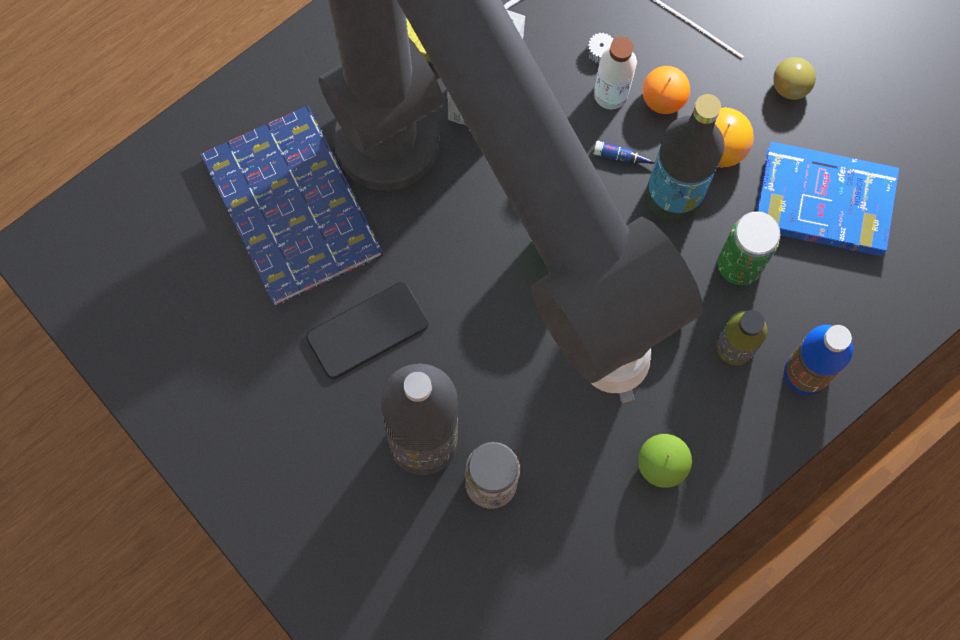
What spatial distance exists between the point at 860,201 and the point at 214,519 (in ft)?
3.09

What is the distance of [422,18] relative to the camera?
4.543ft

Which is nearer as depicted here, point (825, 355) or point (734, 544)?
point (825, 355)

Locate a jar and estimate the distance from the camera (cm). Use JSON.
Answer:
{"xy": [492, 475], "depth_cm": 187.4}

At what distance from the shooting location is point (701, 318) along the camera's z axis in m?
2.05

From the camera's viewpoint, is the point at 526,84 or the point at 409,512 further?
the point at 409,512

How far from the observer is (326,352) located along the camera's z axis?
2025mm

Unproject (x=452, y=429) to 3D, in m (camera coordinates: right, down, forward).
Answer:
(-0.032, 0.128, 1.825)

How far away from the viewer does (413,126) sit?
2027 mm

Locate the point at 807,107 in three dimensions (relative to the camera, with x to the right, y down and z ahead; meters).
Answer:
(0.449, -0.291, 2.138)

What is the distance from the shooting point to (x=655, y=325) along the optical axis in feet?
4.59

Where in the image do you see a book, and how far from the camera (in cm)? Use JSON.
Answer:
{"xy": [292, 205], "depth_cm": 206.9}

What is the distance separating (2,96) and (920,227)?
1.69 meters

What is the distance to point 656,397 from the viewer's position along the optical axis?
6.641 ft

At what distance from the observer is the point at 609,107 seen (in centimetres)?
212.8

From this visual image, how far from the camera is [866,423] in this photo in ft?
8.98

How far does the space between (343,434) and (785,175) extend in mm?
680

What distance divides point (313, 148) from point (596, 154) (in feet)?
1.25

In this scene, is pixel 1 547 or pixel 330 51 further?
pixel 1 547
